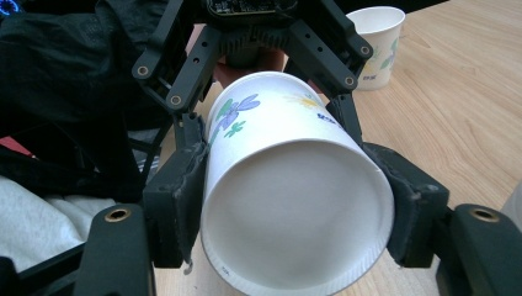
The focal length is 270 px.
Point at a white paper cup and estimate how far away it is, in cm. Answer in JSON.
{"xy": [298, 212], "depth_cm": 7.3}
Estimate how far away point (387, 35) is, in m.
0.292
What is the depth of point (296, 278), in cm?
7.8
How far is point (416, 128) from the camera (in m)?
0.280
